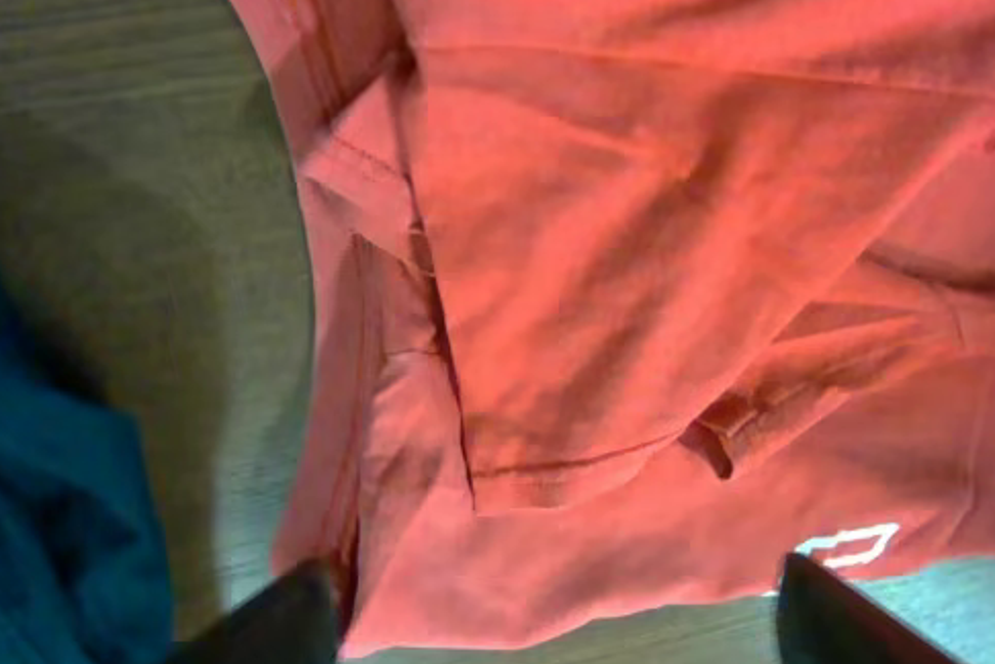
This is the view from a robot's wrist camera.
[request] If the gripper were to line up with the navy garment at (x=37, y=591), would it shift left or right?
[reply] Left.
[request] What two moves in the plane normal to the approach direction would put the TCP in line with the red cloth at (x=760, y=242)?
[reply] Right: 67 millimetres / up: 8 millimetres.
[request] What is the remaining forward travel for the fingers to reach the red cloth at (x=760, y=242)?
[reply] Approximately 145 millimetres.
[request] What is the projected distance from the fingertips to the navy garment at (x=37, y=591) along the approach direction?
[reply] Approximately 72 millimetres.
